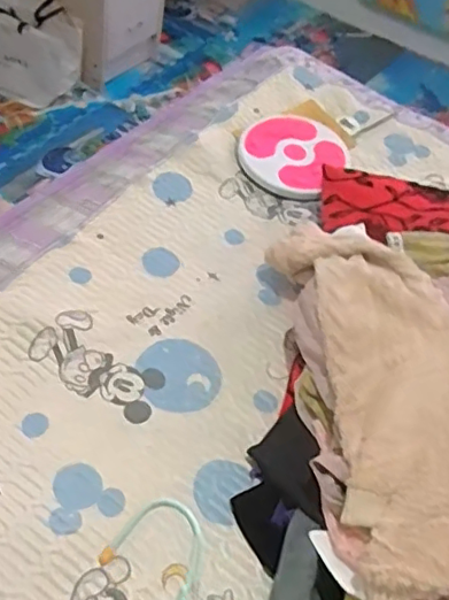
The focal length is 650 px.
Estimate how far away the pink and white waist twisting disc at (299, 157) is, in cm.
152.5
